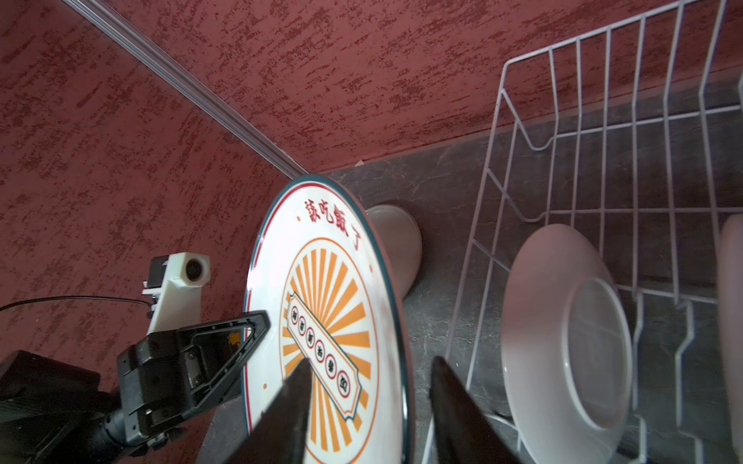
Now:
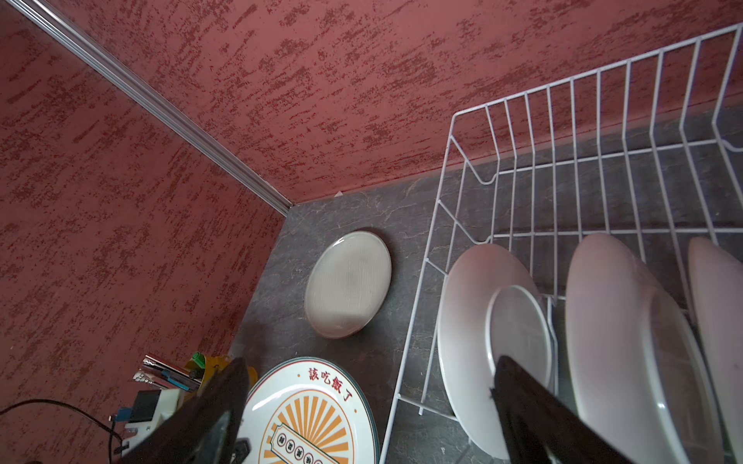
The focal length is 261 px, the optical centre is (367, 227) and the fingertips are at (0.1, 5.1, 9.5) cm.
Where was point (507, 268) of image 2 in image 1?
[584, 255]
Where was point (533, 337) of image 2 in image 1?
[611, 340]
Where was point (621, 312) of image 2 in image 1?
out of view
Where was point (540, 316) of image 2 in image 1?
[620, 313]
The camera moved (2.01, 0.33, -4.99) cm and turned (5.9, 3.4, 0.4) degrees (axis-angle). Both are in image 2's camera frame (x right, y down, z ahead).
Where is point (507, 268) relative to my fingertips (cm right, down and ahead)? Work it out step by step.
In image 1: (584, 255)
Lens distortion: small
Corrected for the turn = (584, 255) rotated by (-5.9, -3.4, -0.4) degrees = (562, 279)
Shift in x = 562 - 507 = 55 px
Pixels from centre = 562 - 367 = 195 px
Depth = (focal length * move right - pixels from centre * move ahead) / shift = (261 * 2.01 - 195 * (-4.99)) / 55 = (524.61 - (-973.05)) / 55 = 1497.66 / 55 = 27.2 cm
Right of the camera ~ 14.5 cm
Down from the camera ~ 4.1 cm
From the fingertips = (right, down, depth) - fingertips = (14.5, 4.1, 27.2) - (0.1, 5.1, 9.5) = (14.4, -1.0, 17.7) cm
Between the fingers? no
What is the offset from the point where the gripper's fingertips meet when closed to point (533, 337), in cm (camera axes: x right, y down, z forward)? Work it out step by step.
In image 1: (611, 340)
Lens distortion: small
Corrected for the turn = (611, 340) rotated by (-5.9, -3.4, -0.4) degrees = (595, 365)
Shift in x = 595 - 533 = 62 px
Pixels from centre = 595 - 367 = 228 px
Depth = (focal length * move right - pixels from centre * move ahead) / shift = (261 * 2.01 - 228 * (-4.99)) / 62 = (524.61 - (-1137.72)) / 62 = 1662.33 / 62 = 26.8 cm
Right of the camera ~ 17.1 cm
Down from the camera ~ 10.6 cm
From the fingertips = (right, down, depth) - fingertips = (17.1, 10.6, 26.8) - (0.1, 5.1, 9.5) = (17.0, 5.5, 17.3) cm
Between the fingers? no
